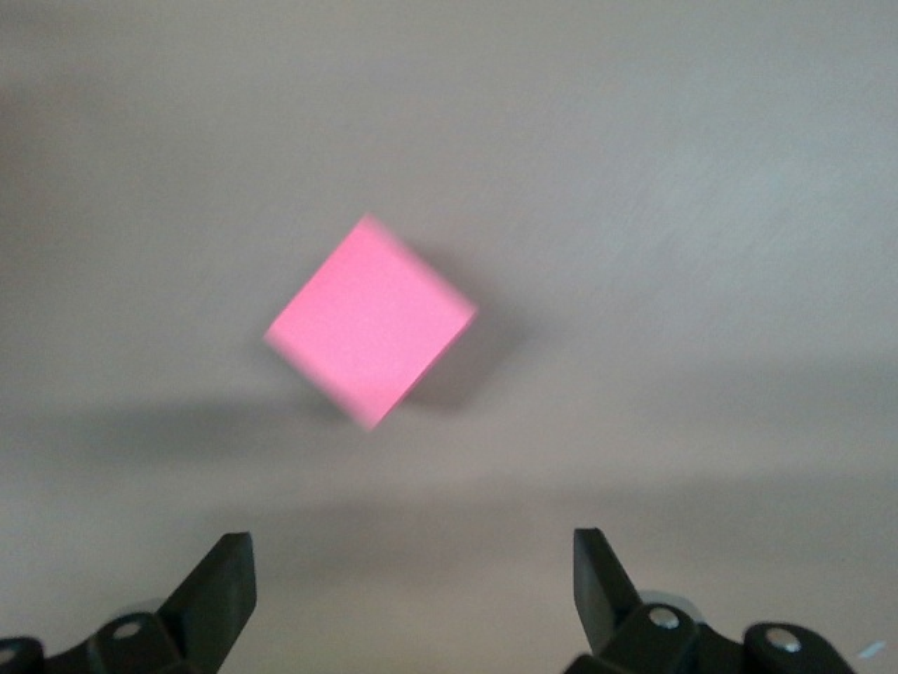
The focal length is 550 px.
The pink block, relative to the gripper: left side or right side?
left
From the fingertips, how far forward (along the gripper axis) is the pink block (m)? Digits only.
0.060
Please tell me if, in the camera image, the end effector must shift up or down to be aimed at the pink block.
up
